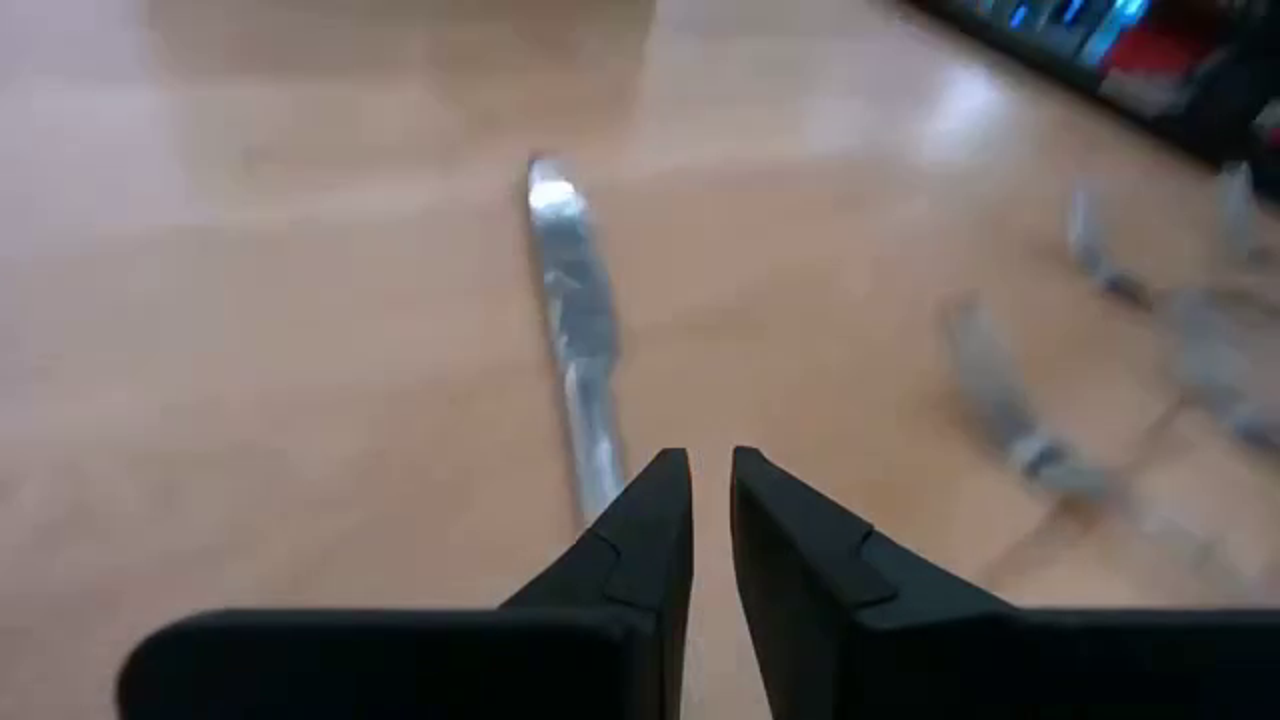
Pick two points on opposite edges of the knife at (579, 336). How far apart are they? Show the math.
True size ≈ 2.0 cm
Edge pixels: (552, 341), (617, 330)
Size in pixels = √((617 − 552)² + (341 − 330)²) = 66 px
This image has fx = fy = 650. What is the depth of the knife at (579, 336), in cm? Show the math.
Distance from the camera = focal length × true size / size in pixels = 650 × 2.0 / 66 = 19.7 cm
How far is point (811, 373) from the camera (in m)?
0.203
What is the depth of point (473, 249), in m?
0.205
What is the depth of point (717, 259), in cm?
23.5
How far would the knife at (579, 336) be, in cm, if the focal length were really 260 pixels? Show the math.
Distance from the camera = focal length × true size / size in pixels = 260 × 2.0 / 66 = 7.9 cm
